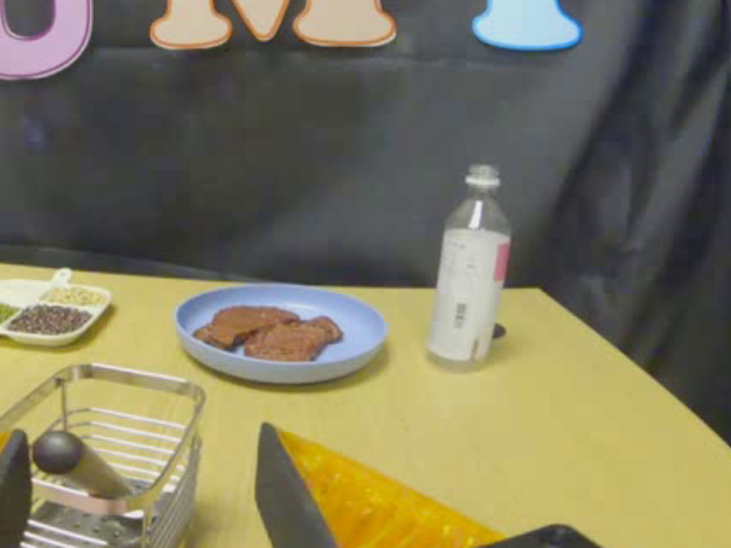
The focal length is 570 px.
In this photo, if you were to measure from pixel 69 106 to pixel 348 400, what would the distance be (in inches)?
26.53

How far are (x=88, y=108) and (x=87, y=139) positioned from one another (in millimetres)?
57

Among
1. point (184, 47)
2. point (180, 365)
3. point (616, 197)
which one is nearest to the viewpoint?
point (180, 365)

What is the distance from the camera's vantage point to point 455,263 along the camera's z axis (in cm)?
51.0

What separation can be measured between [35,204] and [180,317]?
0.48m

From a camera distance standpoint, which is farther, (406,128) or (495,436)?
(406,128)

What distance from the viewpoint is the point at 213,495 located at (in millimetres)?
311

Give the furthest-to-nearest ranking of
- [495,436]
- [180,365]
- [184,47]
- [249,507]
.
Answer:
[184,47], [180,365], [495,436], [249,507]

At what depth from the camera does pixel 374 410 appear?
1.414ft

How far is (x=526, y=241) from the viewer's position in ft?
2.78

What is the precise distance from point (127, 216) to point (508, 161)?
0.60m

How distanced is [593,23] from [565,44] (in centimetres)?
7.2

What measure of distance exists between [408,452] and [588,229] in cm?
61.2

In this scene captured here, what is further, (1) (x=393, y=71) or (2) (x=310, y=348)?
(1) (x=393, y=71)

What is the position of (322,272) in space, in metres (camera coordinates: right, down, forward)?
(-0.065, -0.003, 0.865)

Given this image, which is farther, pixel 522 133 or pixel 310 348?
pixel 522 133

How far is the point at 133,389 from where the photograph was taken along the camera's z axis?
407 millimetres

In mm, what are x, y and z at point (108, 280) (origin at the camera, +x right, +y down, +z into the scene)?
(-308, 13, 633)

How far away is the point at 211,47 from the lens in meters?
0.75

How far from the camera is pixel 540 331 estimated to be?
23.77 inches

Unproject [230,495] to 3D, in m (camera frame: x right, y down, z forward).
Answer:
(-0.069, 0.154, 0.314)

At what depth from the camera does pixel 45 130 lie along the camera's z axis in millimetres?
756

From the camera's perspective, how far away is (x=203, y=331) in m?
0.50
